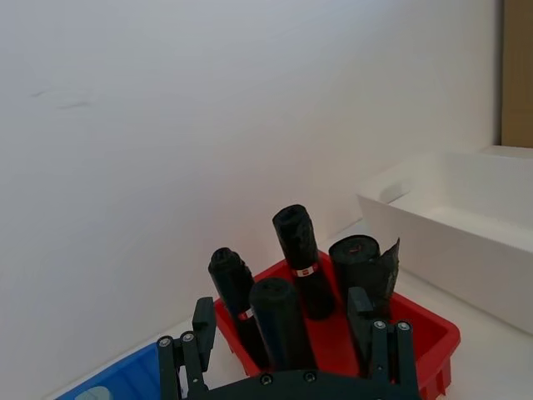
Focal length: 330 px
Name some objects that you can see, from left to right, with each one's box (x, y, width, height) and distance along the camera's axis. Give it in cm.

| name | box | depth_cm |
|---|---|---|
| blue plastic bin | [58, 343, 102, 57] | 38.1 |
| black plastic bag roll | [208, 248, 60, 120] | 34.7 |
| red plastic bin | [215, 252, 246, 148] | 31.9 |
| black plastic bag roll | [250, 278, 66, 93] | 26.2 |
| black plastic bag roll | [272, 205, 63, 115] | 38.1 |
| black plastic bag roll | [329, 235, 71, 84] | 28.2 |
| white plastic box | [358, 153, 175, 180] | 54.9 |

